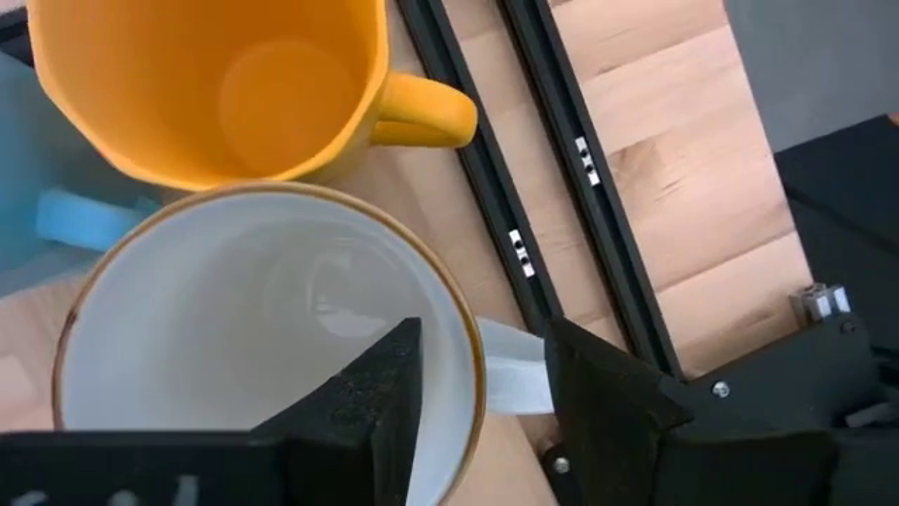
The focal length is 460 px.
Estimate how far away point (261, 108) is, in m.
0.198
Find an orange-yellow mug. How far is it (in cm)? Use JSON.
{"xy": [219, 92], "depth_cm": 19.1}
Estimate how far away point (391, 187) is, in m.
0.249
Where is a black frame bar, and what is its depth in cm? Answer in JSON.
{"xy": [531, 27], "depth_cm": 25.0}
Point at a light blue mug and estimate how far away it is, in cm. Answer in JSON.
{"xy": [73, 204], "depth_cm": 12.8}
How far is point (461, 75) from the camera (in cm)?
24.4
